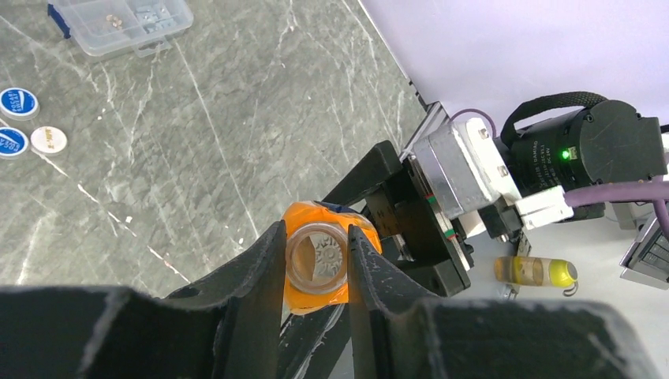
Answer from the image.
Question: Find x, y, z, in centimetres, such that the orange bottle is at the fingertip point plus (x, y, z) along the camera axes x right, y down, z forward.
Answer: -0.2, -0.4, 0.7

